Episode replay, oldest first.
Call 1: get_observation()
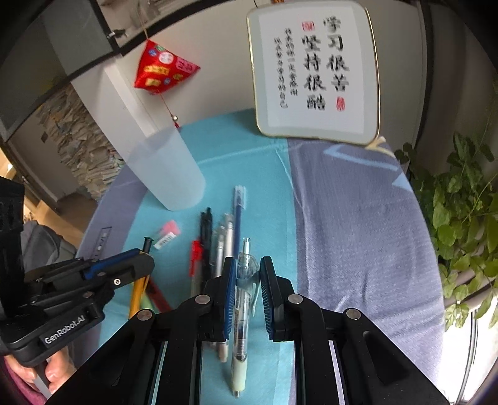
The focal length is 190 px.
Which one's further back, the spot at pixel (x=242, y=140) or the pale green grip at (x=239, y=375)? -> the spot at pixel (x=242, y=140)
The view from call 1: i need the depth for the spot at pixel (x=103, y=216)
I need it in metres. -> about 0.318 metres
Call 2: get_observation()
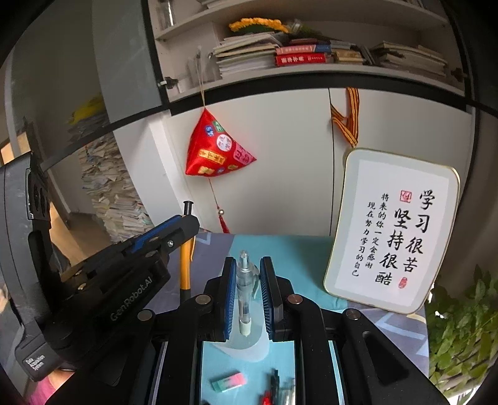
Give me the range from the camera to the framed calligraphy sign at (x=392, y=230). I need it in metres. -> about 0.215 metres
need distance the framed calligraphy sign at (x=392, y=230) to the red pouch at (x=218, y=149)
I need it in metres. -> about 0.415 metres
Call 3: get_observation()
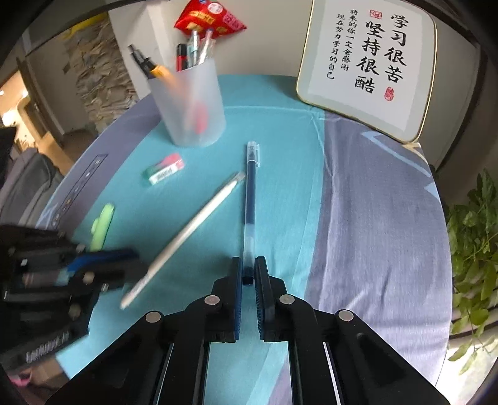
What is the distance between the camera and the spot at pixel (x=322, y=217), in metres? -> about 0.141 metres
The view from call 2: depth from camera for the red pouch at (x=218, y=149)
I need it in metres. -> about 0.462 metres
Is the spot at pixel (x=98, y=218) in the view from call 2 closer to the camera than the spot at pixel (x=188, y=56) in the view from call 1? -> no
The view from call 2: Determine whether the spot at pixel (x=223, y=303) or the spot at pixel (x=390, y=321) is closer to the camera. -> the spot at pixel (x=223, y=303)
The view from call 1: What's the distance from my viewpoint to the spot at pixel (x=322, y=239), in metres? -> about 0.172 metres
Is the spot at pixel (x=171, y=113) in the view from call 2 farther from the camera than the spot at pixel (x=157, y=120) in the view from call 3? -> yes
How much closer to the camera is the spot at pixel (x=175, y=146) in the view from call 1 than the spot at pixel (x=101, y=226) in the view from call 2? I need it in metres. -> 1.320 metres
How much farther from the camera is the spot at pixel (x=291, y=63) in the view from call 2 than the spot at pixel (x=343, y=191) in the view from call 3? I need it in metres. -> 0.222 metres
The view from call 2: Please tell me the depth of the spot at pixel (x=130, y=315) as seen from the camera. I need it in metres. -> about 0.064 metres
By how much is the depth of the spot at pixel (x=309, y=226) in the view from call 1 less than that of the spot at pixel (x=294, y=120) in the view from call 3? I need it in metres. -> 0.033 metres
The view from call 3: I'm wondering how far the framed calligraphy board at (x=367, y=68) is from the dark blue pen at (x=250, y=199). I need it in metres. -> about 0.236 metres
